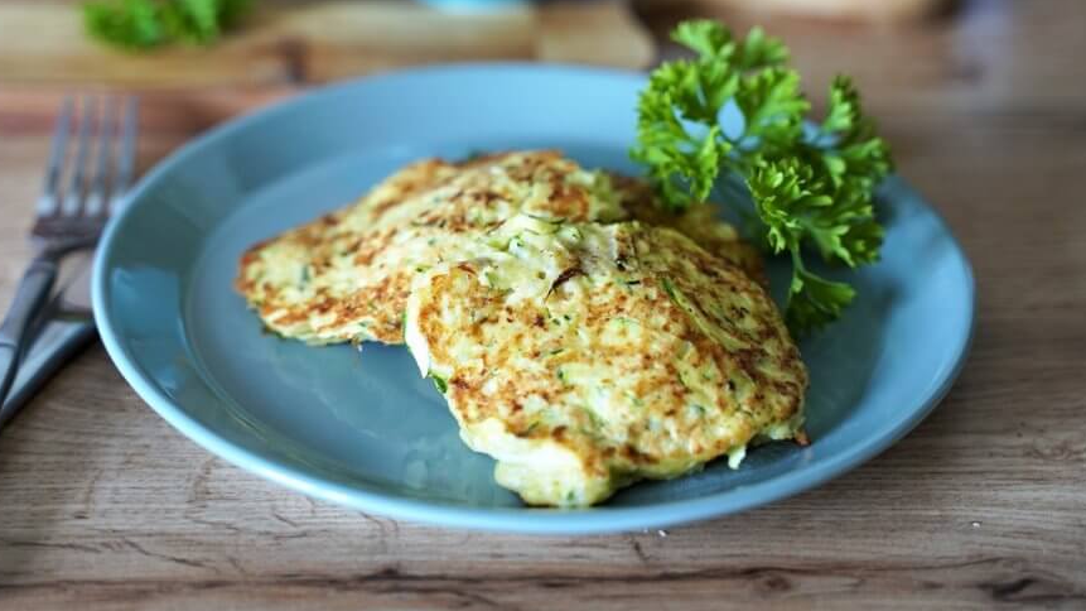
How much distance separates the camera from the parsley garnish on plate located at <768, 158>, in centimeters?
about 51.5cm
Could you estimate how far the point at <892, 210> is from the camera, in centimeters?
about 53.6cm
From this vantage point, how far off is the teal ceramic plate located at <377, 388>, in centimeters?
about 48.4cm
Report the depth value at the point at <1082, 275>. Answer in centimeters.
about 54.4cm
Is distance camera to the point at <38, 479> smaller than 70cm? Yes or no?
yes
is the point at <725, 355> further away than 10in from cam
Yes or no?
yes
